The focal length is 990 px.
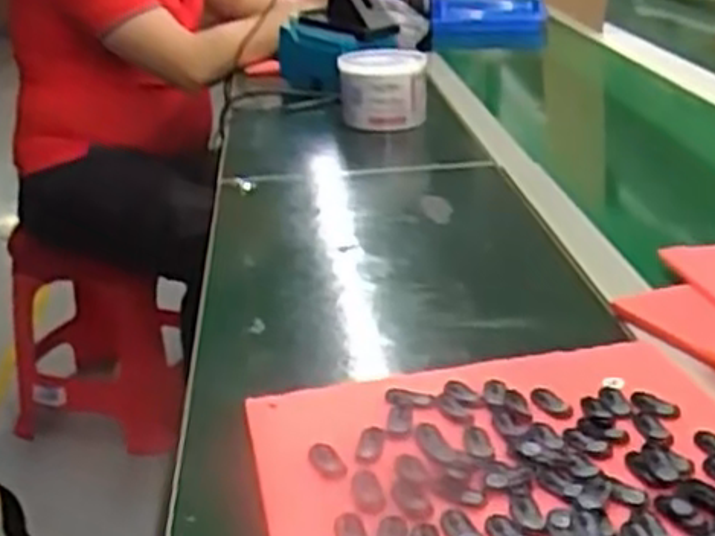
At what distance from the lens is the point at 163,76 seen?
1.698 meters

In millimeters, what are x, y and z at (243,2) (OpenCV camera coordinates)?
(-218, -508, 1883)

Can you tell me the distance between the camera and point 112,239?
1.719m

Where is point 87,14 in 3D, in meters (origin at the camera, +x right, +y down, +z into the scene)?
(-0.462, -0.435, 1.705)

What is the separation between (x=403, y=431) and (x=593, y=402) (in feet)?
0.368

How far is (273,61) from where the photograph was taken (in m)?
1.526

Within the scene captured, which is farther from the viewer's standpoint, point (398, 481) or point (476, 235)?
point (476, 235)

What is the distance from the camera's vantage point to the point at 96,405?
190.8cm

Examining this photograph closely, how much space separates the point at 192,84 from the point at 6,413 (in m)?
0.805

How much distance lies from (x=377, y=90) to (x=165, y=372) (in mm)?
953

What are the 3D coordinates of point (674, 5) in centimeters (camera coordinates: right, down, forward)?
(73.8, -61.2, 224.9)

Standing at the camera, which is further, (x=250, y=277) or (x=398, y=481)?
(x=250, y=277)

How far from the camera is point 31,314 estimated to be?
1945 mm

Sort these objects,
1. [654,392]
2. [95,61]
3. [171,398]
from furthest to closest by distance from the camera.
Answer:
[171,398], [95,61], [654,392]

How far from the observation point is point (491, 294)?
2.531 ft

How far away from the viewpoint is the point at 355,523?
0.484 m

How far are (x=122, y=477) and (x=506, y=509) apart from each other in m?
1.549

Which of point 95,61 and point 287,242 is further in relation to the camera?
point 95,61

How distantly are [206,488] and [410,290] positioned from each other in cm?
29.8

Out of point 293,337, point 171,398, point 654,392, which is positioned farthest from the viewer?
point 171,398

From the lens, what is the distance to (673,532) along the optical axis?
46.3 cm

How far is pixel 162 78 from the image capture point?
66.86 inches

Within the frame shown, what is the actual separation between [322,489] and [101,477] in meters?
1.532
